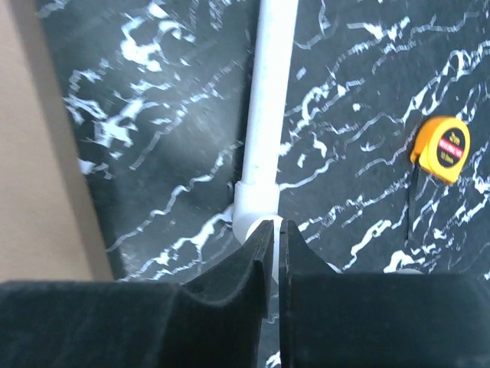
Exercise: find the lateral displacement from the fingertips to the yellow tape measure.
15.1 cm to the right
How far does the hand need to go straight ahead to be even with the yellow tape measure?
roughly 14.7 cm
